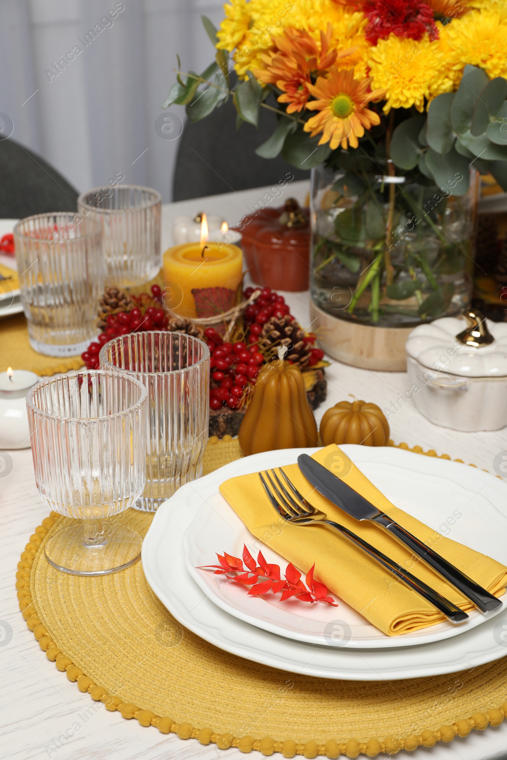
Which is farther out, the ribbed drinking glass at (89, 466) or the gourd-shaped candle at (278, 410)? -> The gourd-shaped candle is further.
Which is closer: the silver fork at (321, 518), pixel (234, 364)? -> The silver fork at (321, 518), it seems.
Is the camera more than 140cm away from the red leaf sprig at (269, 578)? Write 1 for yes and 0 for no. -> 0
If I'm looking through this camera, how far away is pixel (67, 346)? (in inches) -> Somewhere near 46.1in.
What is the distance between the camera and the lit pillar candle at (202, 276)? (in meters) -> Maybe 1.115m.
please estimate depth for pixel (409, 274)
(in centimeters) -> Somewhere near 111.6cm.
